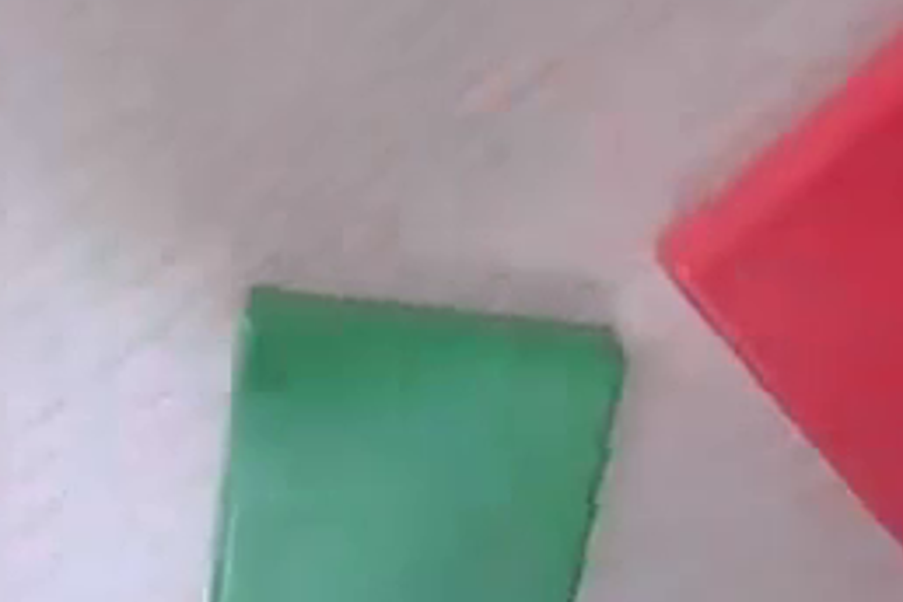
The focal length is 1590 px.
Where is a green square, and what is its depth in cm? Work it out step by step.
Position in the image: (411, 488)
Edge pixels: (225, 469), (597, 510)
Span in pixels = √((597 − 225)² + (510 − 469)²) = 374 px
Actual span ≈ 3.5 cm
Depth = focal length × actual span ÷ span in pixels = 1590 × 3.5 ÷ 374 = 14.9 cm
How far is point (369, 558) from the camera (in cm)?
15.2
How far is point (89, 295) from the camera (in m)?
0.142
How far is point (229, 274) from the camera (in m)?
0.142
